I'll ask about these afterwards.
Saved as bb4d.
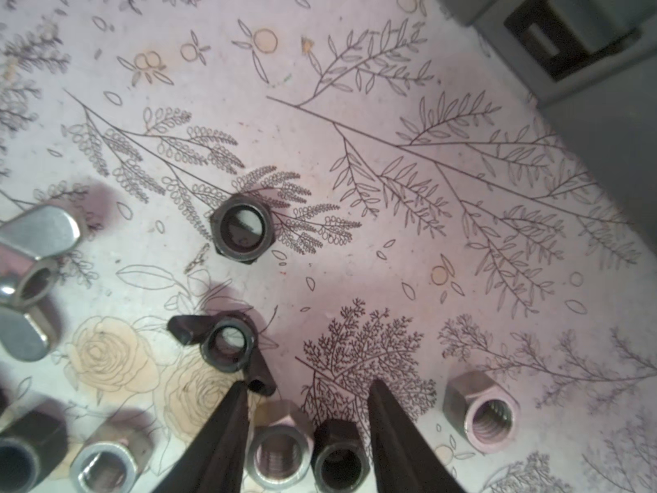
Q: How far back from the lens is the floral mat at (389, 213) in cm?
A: 11cm
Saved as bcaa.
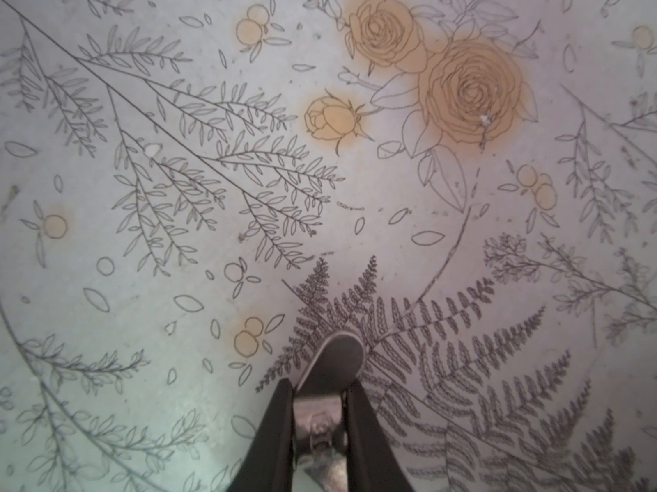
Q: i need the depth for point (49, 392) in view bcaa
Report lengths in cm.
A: 9cm
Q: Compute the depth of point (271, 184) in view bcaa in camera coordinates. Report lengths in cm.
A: 10cm
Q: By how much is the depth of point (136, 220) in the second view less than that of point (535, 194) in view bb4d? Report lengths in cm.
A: 2cm
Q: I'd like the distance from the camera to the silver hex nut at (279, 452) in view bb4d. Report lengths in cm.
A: 10cm
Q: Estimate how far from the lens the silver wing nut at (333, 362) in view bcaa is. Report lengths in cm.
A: 9cm
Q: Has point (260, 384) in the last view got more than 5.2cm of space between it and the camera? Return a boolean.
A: true
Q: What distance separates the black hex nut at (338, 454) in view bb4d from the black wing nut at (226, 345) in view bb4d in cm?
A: 6cm
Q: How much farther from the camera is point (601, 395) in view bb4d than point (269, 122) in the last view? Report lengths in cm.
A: 3cm
